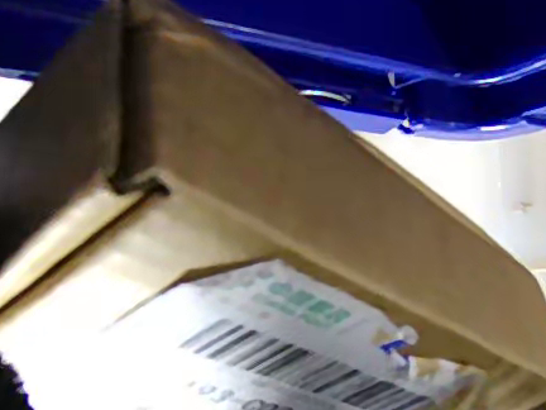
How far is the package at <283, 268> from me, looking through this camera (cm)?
approximately 8 centimetres
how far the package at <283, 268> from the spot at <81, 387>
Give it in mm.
approximately 36 millimetres
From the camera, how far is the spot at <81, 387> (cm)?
approximately 10 centimetres
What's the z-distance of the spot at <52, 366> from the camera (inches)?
approximately 4 inches
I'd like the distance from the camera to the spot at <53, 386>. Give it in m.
approximately 0.10 metres
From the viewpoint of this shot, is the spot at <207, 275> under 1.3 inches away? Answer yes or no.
no
